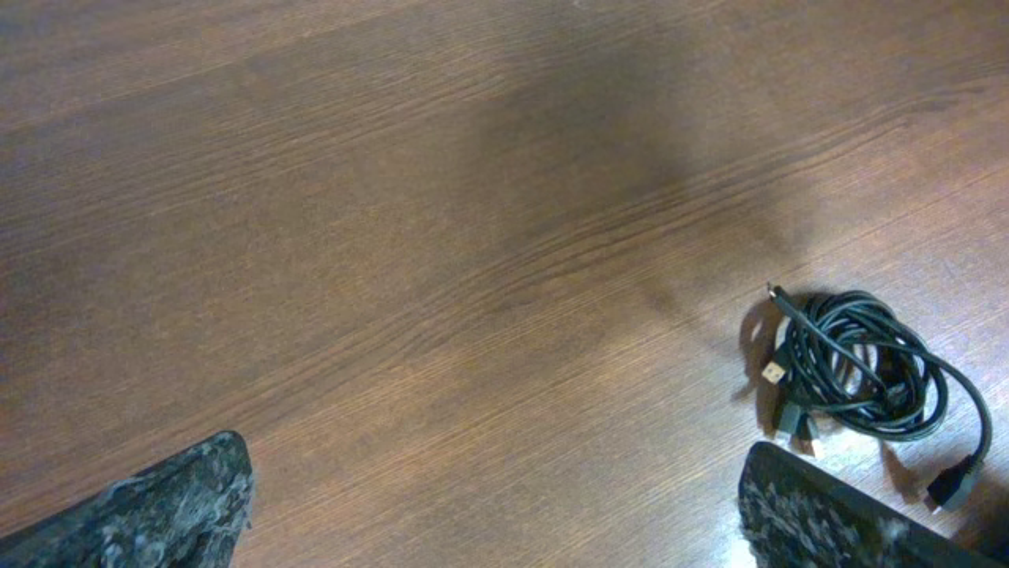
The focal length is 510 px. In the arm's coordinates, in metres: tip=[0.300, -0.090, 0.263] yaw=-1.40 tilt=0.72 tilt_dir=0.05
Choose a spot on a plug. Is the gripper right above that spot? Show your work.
Plug: pixel (951, 488)
Where the gripper would land: (463, 433)
Offset right in the picture ≈ 0.357 m
Offset up in the picture ≈ -0.038 m
Picture right, in the arm's axes = (cos(yaw), sin(yaw)) = (cos(-1.40), sin(-1.40)) = (0.170, -0.985)
Picture up, in the arm's axes = (-sin(yaw), cos(yaw)) = (0.985, 0.170)
Move = offset right * picture right + offset up * picture up = 0.357 * (0.170, -0.985) + (-0.038) * (0.985, 0.170) = (0.023, -0.358) m
Target = tip + move = (0.300, -0.090) + (0.023, -0.358) = (0.323, -0.448) m
Length of the move = sqrt(0.023^2 + (-0.358)^2) = 0.359 m
Lined up (within 0.02 m)? 0.359 >= 0.02, so no
